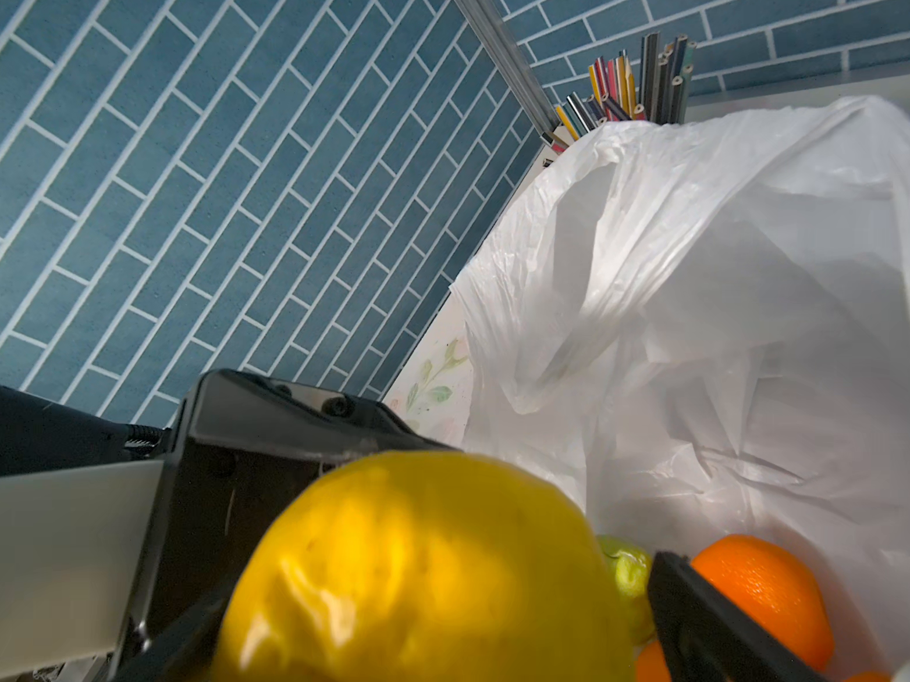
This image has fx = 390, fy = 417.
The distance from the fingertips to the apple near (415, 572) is 36mm.
